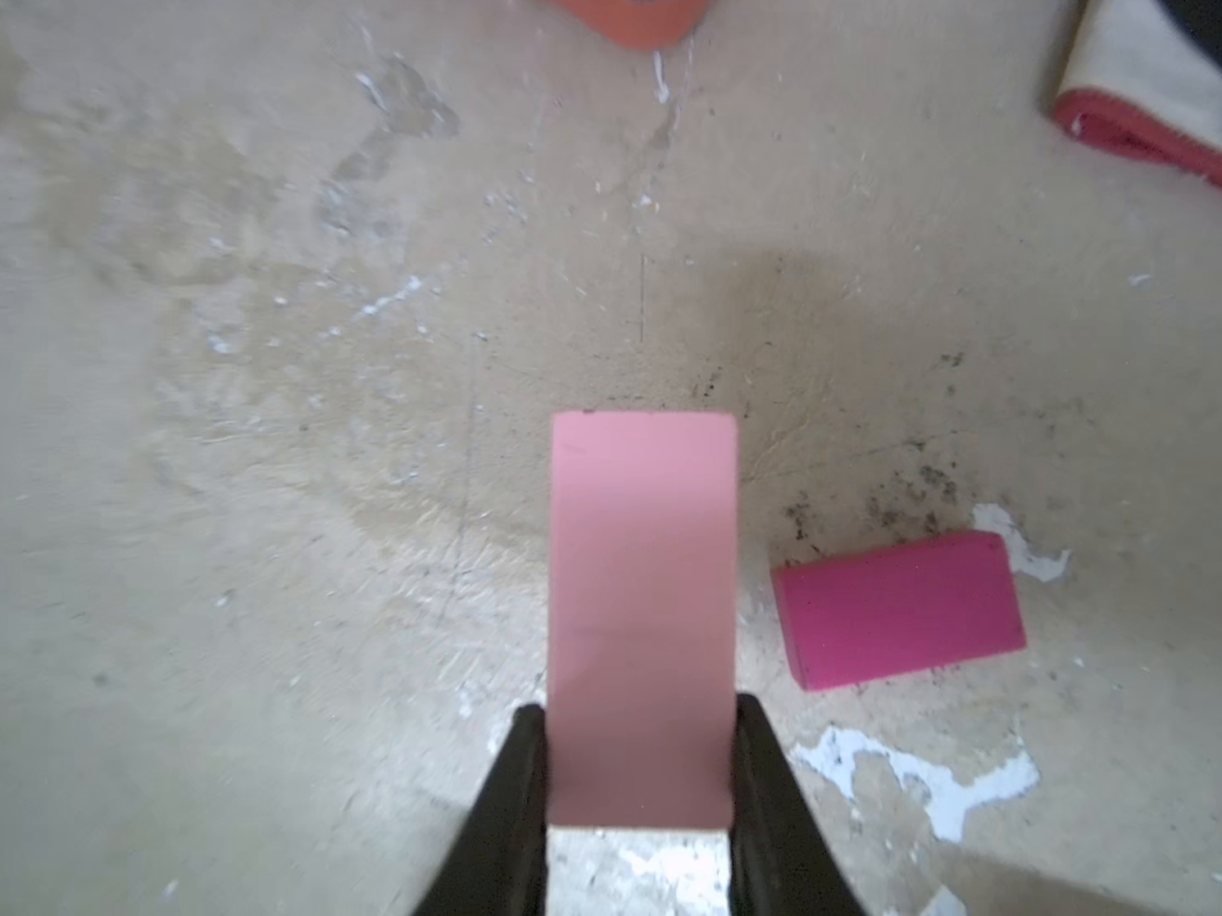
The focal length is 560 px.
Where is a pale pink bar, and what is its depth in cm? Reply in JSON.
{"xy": [644, 480], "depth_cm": 8.5}
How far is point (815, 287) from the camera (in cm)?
17.0
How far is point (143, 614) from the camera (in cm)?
16.6
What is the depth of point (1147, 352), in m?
0.17
